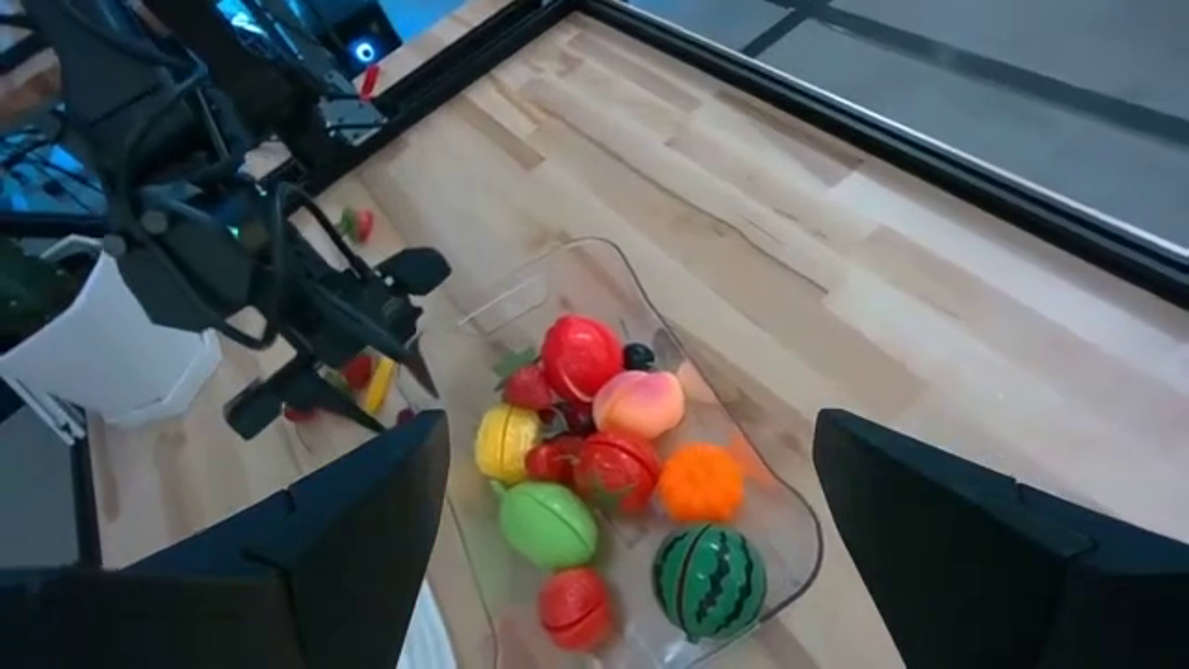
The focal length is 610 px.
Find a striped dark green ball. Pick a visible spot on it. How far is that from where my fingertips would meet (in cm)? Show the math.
Where the fingertips would meet: pixel (651, 437), depth ≈ 10.9 cm
Striped dark green ball: pixel (708, 578), depth ≈ 31.3 cm
Forward = object depth - fingertip depth = 31.3 - 10.9 = 20.4 cm
Right of the fingertips ≈ 5.0 cm
Down from the fingertips ≈ 10.8 cm
Straight-line distance = √(forward² + right² + down²) = √(20.4² + 5.0² + 10.8²) = 23.6 cm
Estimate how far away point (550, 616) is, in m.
0.344
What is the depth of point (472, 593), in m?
0.409
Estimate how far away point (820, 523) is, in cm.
37.0
